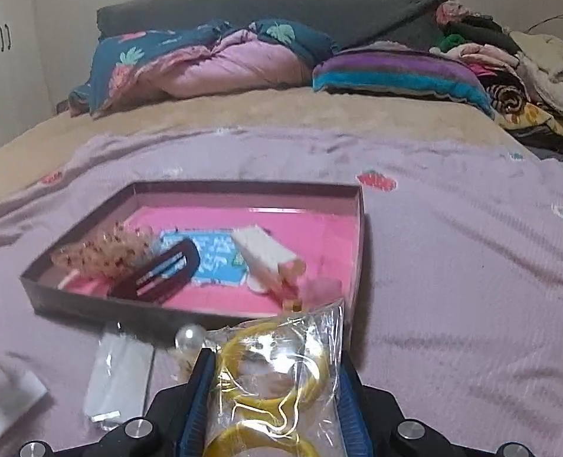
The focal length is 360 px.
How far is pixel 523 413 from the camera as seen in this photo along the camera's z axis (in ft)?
0.577

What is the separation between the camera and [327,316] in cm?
12.5

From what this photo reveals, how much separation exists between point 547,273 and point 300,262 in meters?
0.257

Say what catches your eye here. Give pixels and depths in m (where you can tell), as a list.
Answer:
- clear packet [117, 385]
- white card [12, 403]: 0.196 m

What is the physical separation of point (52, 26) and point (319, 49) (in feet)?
7.493

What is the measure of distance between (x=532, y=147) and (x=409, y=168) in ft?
4.183

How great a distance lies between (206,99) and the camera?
1255 millimetres

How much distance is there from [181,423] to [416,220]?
36.6 centimetres

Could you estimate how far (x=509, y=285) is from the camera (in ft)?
0.947

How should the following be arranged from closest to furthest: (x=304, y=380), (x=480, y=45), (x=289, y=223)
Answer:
(x=304, y=380) < (x=289, y=223) < (x=480, y=45)

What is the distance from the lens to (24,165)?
0.823 m

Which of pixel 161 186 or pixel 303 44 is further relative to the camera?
pixel 303 44

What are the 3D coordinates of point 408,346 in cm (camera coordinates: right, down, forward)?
(9.1, 8.2, 23.7)

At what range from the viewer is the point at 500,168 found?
539mm

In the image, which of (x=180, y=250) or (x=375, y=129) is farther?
(x=375, y=129)

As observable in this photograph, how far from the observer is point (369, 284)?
0.301m

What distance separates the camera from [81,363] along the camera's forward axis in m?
0.237

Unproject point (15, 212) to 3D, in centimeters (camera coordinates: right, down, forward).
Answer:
(-41.4, -3.8, 45.4)
